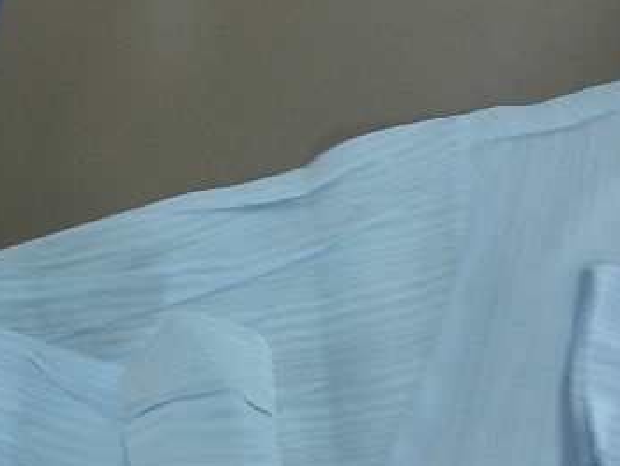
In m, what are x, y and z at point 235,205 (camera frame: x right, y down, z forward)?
(-0.031, -0.012, 0.346)

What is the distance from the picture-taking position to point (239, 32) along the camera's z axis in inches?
14.62

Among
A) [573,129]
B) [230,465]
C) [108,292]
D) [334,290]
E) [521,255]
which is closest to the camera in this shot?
[230,465]

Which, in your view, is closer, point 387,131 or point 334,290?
point 334,290

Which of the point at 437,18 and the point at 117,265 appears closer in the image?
the point at 117,265

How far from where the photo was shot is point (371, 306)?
348 mm

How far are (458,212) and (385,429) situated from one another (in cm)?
10.1

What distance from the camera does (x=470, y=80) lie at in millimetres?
392

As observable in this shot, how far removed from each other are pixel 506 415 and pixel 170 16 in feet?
0.736

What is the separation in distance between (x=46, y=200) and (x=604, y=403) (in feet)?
0.815

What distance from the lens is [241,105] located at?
1.186 feet

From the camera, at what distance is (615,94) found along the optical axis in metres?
0.406

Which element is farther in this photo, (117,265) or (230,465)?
(117,265)

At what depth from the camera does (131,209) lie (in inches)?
13.25

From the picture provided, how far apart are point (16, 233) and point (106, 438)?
0.091 m

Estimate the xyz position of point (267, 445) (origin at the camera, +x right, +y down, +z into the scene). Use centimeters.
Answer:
(-1.0, 5.1, 19.7)

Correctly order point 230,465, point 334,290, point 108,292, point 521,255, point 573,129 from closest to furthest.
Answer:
point 230,465
point 108,292
point 334,290
point 521,255
point 573,129

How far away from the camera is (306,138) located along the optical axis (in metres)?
0.365

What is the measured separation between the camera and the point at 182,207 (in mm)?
341

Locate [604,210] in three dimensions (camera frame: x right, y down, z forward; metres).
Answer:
(0.131, -0.010, 0.385)

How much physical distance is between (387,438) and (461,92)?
0.530 ft

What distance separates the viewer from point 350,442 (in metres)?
0.330

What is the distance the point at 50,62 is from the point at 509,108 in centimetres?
20.8
